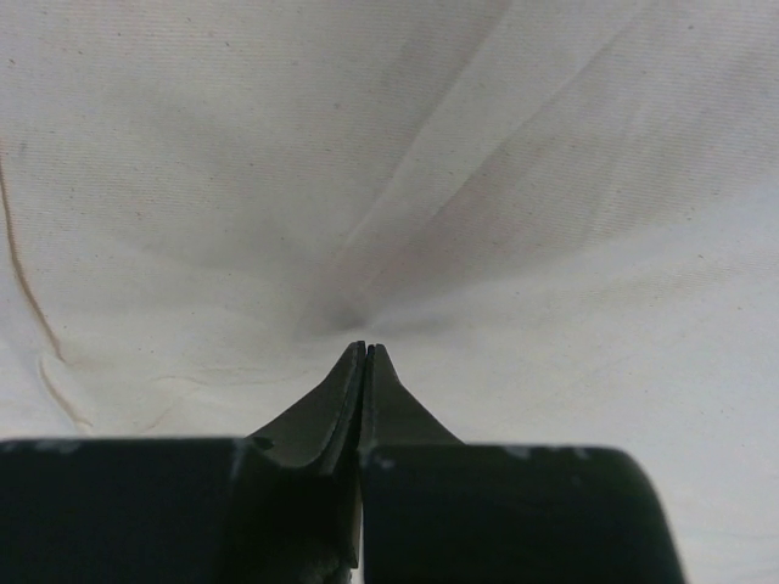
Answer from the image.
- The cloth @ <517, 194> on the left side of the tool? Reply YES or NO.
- NO
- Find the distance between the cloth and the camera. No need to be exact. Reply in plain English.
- Looks like 5 in.
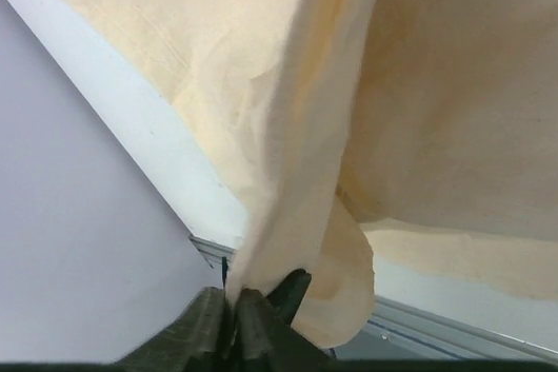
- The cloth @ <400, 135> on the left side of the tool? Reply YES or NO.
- NO
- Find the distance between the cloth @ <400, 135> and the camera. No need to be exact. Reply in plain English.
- Looks like 10 in.
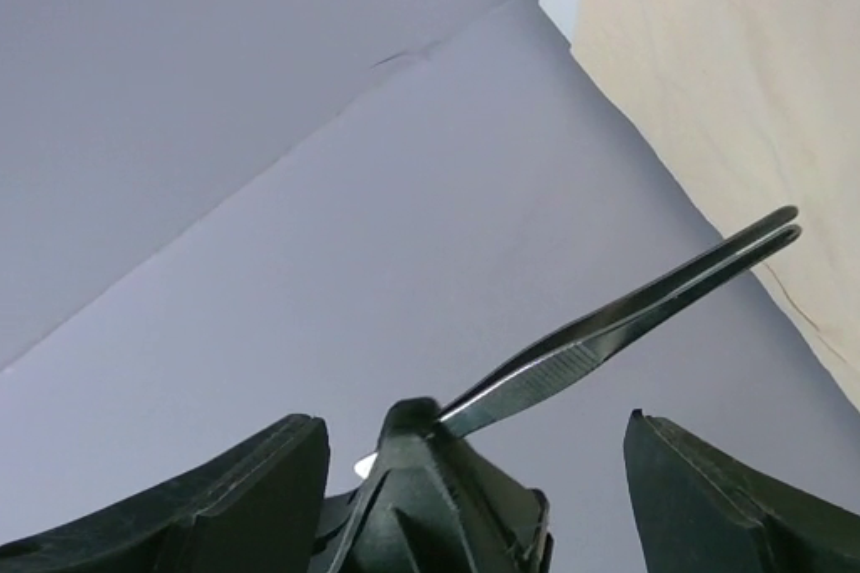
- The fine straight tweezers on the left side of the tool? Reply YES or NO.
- NO
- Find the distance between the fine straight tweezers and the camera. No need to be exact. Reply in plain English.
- Looks like 6 in.
